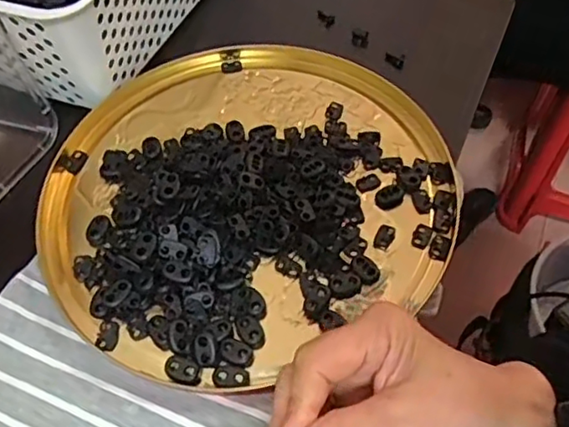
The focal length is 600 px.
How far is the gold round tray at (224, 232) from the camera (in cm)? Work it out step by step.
Edge pixels: (35, 213), (460, 213)
Physical size ~ 31.2 cm
Size in the image = 460 - 35 = 425 px
Distance from the camera = focal length * physical size / size in the image = 600 * 31.2 / 425 = 44.0 cm
